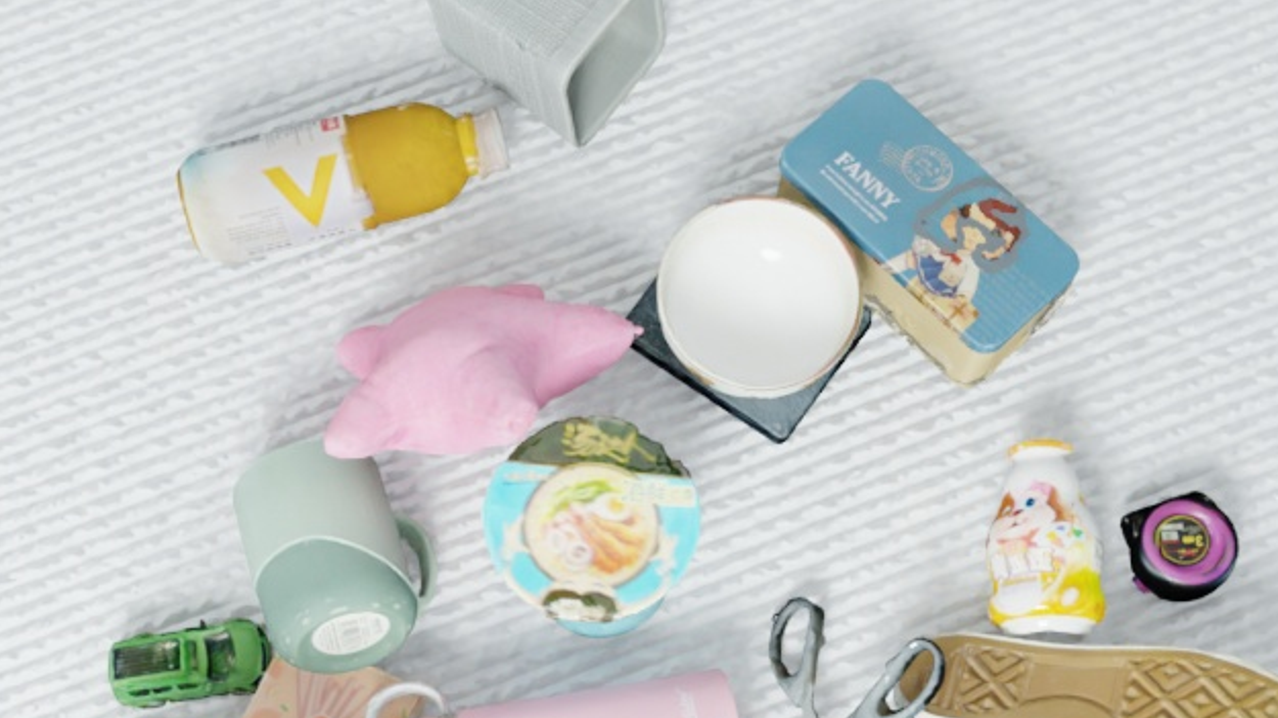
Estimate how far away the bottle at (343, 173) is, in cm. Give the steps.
Opposite edges: (183, 215), (502, 131)
Physical size ~ 19.2 cm
Size in pixels = sqrt((502 - 183)**2 + (215 - 131)**2) = 330 px
Focal length ~ 1880 px
Depth = focal length * physical size / size in pixels = 1880 * 19.2 / 330 = 109.4 cm
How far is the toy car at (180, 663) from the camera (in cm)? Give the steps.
Opposite edges: (108, 675), (271, 651)
Physical size ~ 9.2 cm
Size in pixels = sqrt((271 - 108)**2 + (675 - 651)**2) = 165 px
Depth = focal length * physical size / size in pixels = 1880 * 9.2 / 165 = 104.8 cm
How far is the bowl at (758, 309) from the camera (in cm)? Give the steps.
Opposite edges: (657, 298), (862, 298)
Physical size ~ 11.5 cm
Size in pixels = 862 - 657 = 205 px
Depth = focal length * physical size / size in pixels = 1880 * 11.5 / 205 = 105.5 cm
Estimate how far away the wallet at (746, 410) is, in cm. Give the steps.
Opposite edges: (651, 280), (822, 394)
Physical size ~ 11.9 cm
Size in pixels = sqrt((822 - 651)**2 + (394 - 280)**2) = 206 px
Depth = focal length * physical size / size in pixels = 1880 * 11.9 / 206 = 108.6 cm
